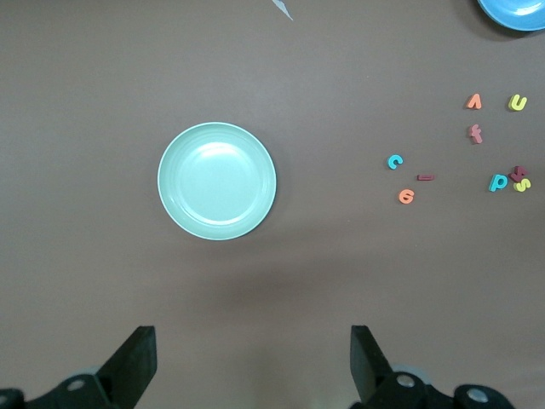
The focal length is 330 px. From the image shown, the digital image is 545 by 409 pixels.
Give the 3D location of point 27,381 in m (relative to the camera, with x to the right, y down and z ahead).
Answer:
(-0.470, 0.329, 0.623)

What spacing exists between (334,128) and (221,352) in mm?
461

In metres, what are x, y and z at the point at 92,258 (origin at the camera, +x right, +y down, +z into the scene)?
(-0.329, 0.091, 0.590)

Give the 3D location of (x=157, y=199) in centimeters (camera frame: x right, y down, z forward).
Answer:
(-20.5, -1.5, 57.7)

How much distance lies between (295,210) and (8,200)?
0.50 metres

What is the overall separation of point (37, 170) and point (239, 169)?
1.145ft

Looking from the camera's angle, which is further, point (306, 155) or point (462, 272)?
point (462, 272)

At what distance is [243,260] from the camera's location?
0.60m

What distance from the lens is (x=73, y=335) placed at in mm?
611

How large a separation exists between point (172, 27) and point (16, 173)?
365 millimetres

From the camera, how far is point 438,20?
1.781ft

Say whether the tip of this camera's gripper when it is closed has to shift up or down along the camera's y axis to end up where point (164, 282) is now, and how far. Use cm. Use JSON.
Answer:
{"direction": "down", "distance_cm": 7.3}

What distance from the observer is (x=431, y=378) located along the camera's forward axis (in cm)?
64.2

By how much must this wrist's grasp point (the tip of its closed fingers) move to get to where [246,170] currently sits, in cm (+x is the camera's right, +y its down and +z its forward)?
(-3.8, -12.6, 40.0)

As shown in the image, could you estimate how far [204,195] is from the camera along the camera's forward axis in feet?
1.87

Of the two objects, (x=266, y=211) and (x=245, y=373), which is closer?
(x=266, y=211)

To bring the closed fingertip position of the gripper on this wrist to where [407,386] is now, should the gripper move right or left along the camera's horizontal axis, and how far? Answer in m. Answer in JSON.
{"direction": "right", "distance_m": 0.051}

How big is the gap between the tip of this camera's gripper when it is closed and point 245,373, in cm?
53.4

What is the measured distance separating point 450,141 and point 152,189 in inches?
20.76

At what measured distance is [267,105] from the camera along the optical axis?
55.7 centimetres

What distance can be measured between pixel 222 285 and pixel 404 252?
33.7cm

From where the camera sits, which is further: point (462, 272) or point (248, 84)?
point (462, 272)

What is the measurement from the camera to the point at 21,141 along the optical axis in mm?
556

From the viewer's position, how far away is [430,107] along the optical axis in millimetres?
564

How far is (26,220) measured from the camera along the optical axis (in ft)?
1.89
